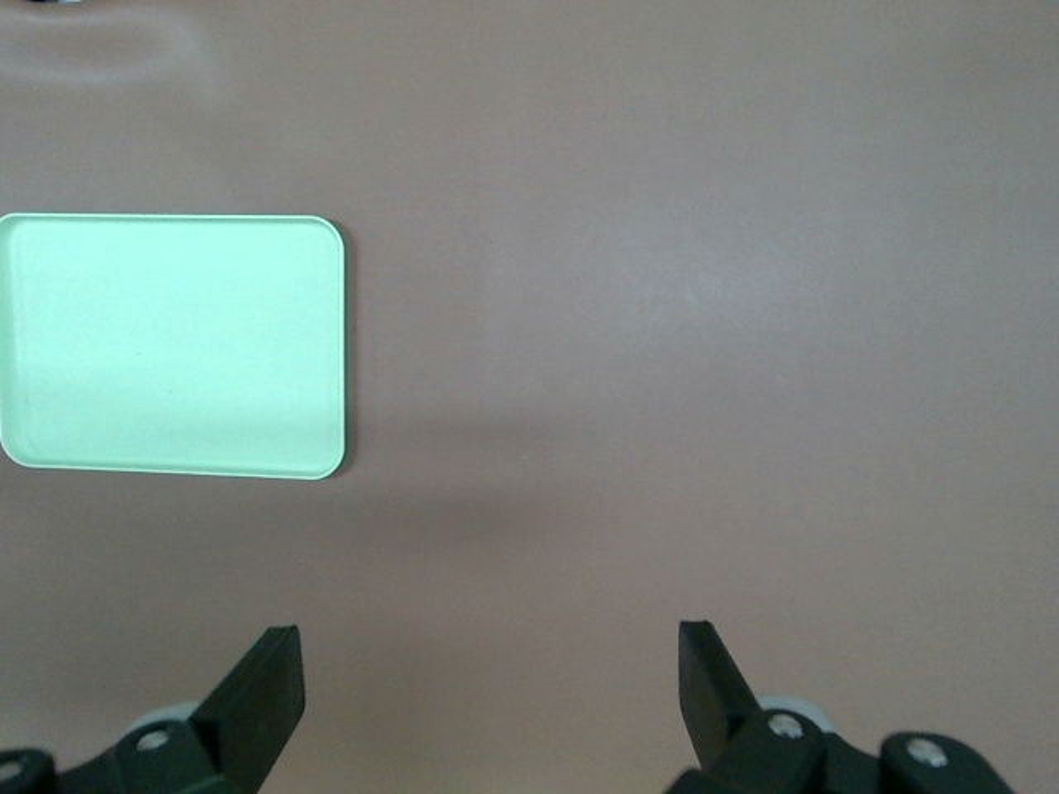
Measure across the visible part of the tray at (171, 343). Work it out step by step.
Actual span ≈ 26.6 cm
Opposite edges: (170, 472), (173, 216)
Span in the image = √((173 - 170)² + (472 - 216)²) = 256 px
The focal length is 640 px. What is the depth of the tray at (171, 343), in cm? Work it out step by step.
Distance from the camera = focal length · actual span / span in the image = 640 · 26.6 / 256 = 66.5 cm
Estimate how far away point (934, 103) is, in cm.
57.9
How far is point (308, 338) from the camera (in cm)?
64.7
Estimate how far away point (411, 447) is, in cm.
65.4
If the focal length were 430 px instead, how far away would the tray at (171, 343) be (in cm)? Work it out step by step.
Distance from the camera = focal length · actual span / span in the image = 430 · 26.6 / 256 = 44.7 cm
